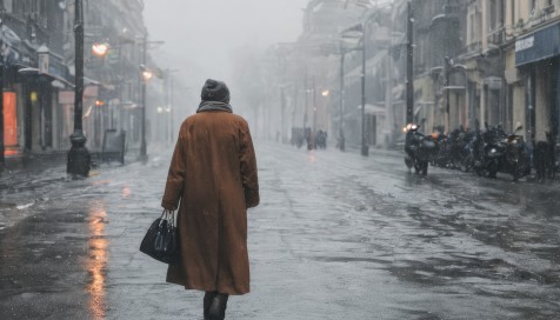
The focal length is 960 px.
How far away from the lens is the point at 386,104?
75939 millimetres

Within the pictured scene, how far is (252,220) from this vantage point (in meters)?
14.3

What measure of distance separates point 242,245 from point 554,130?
98.2 ft

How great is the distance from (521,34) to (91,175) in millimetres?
18733

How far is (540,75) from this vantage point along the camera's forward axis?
1456 inches

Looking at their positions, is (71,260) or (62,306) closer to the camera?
(62,306)

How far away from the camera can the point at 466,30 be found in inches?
2005

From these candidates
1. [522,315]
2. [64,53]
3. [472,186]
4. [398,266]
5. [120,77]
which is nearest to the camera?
[522,315]

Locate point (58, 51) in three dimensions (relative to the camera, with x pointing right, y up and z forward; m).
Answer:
(-11.21, 5.50, 48.55)

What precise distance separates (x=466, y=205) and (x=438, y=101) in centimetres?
4005

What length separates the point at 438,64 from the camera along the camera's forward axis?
57152 millimetres

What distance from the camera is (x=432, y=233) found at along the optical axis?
1252 cm

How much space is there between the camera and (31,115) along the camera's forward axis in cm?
4033

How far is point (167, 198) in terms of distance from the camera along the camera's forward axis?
6.24 meters

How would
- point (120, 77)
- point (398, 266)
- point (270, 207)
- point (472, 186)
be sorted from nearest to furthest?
point (398, 266)
point (270, 207)
point (472, 186)
point (120, 77)

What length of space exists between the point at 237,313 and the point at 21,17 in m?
33.7

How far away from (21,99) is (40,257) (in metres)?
30.3

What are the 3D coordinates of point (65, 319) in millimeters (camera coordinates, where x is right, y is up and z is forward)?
(-1496, -1111, 6682)

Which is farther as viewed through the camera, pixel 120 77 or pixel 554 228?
pixel 120 77

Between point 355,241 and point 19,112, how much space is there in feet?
96.1

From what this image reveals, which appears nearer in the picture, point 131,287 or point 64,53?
point 131,287

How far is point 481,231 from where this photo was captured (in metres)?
12.8

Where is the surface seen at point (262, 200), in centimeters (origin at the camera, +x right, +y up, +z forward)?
(-32, -77, 1827)
